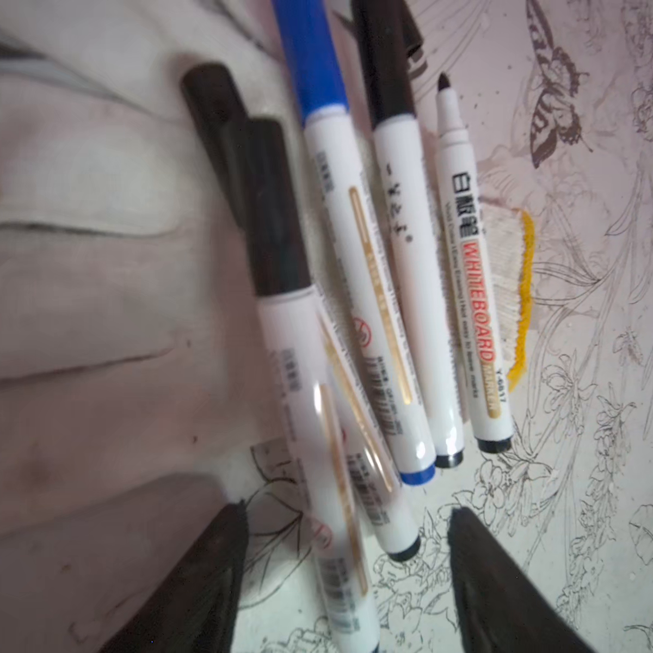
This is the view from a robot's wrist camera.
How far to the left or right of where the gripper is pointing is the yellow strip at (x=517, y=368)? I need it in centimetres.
7.2 to the right
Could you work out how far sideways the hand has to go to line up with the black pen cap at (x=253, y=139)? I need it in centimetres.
2.2 to the left
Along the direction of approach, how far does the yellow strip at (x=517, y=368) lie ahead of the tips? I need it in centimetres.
6.9
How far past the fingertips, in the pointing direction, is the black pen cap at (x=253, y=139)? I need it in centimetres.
2.8
